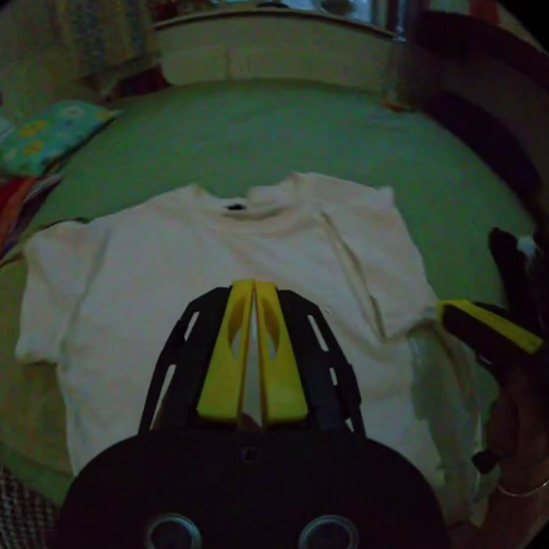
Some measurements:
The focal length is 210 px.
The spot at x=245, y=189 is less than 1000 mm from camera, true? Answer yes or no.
yes
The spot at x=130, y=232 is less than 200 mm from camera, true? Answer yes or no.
no
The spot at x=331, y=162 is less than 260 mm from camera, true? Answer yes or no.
no
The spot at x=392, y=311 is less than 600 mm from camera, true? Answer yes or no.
yes
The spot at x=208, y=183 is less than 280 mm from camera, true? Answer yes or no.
no
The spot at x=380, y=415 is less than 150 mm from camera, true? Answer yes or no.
no
